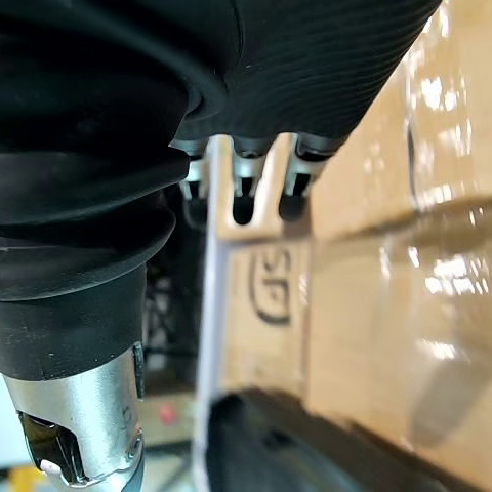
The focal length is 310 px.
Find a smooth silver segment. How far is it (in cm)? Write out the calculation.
Pixel: (246, 168)
Endpoints: (233, 173), (261, 176)
Size in the image = √((261 − 233)² + (176 − 173)²) = 28 px
Physical size ≈ 1.4 cm
Depth = focal length × physical size / size in the image = 310 × 1.4 / 28 = 15.5 cm
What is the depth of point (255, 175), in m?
0.152
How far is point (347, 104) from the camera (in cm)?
8.1
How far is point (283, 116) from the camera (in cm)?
8.6
